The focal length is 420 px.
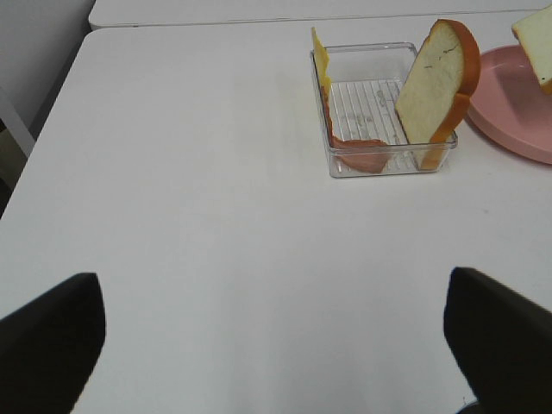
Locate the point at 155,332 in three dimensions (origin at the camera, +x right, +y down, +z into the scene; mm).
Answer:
(-101, 123, 366)

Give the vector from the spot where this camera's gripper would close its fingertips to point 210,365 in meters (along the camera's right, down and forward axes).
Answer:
(-0.051, 0.112, 0.227)

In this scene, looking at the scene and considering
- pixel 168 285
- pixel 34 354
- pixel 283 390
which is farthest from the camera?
pixel 168 285

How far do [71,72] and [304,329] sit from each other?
494mm

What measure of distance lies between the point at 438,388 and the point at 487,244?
0.153 metres

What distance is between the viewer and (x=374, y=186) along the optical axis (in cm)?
46.6

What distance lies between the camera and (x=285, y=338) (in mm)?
360

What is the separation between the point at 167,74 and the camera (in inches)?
23.88

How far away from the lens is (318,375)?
0.340 meters

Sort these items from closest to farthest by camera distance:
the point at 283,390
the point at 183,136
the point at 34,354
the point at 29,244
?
the point at 34,354, the point at 283,390, the point at 29,244, the point at 183,136

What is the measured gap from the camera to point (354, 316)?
371 mm

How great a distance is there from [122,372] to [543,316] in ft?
1.096

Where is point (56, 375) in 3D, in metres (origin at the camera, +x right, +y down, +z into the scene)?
(-0.049, 0.042, 0.096)

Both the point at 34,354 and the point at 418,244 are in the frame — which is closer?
the point at 34,354

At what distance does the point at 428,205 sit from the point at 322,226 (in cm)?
11.6

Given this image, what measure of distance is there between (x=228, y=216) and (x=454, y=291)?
1.117ft

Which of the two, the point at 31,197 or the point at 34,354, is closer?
the point at 34,354

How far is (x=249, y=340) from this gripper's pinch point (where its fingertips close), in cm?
25.9

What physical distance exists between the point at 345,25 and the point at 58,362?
2.215ft

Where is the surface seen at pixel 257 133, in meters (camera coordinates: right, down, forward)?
(-0.021, -0.068, 0.526)

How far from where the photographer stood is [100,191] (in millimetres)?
469

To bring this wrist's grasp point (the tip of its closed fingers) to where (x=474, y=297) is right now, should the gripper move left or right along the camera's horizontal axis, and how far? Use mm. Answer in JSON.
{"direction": "right", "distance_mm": 50}

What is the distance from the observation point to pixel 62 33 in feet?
2.172

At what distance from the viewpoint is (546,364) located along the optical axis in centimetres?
8.2

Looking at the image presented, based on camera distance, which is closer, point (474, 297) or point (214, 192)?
point (474, 297)

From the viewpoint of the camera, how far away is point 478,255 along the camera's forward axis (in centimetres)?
40.9

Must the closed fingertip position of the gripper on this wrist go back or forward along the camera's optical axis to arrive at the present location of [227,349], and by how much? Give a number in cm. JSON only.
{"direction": "forward", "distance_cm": 23.4}
